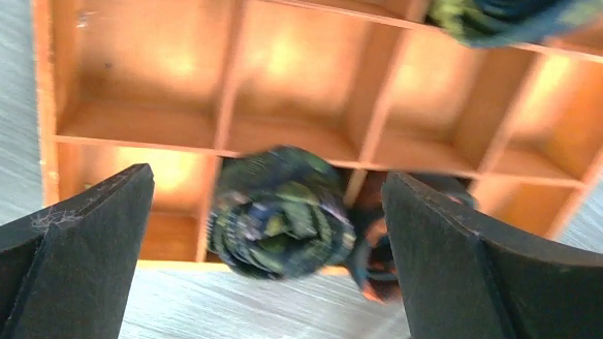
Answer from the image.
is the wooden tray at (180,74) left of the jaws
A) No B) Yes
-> B)
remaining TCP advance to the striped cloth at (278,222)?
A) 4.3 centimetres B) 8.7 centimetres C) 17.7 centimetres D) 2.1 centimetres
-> D)
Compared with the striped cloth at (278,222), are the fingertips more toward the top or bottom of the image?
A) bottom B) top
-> B)
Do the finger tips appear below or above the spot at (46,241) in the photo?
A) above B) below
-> A)
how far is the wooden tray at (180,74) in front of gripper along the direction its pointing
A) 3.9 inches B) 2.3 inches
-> A)
